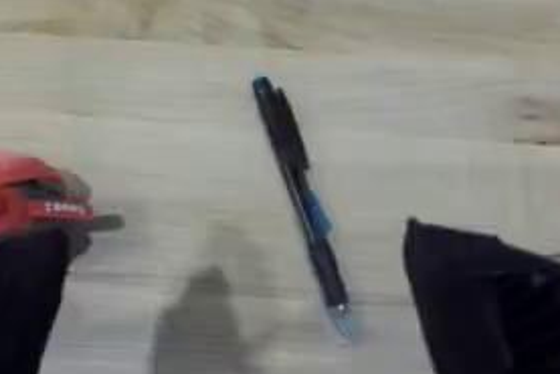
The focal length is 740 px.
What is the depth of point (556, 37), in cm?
40.4
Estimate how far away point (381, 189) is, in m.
0.391
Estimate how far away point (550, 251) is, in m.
0.380
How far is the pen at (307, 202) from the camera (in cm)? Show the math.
True span ≈ 14.3 cm
Edge pixels: (264, 77), (353, 335)
Span in pixels = √((353 − 264)² + (335 − 77)²) = 273 px
Distance from the camera = focal length × true span / span in pixels = 740 × 14.3 / 273 = 38.8 cm
